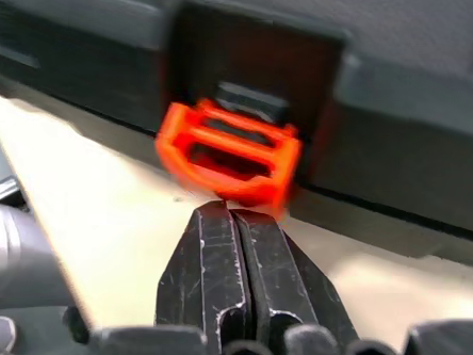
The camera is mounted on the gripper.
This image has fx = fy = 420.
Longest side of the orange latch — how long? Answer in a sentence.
At full length, the orange latch measures close to 0.027 m.
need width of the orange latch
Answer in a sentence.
A gripper closing on the orange latch needs an opening of about 0.017 m.
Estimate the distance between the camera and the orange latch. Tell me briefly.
The depth at the orange latch is 0.083 m.
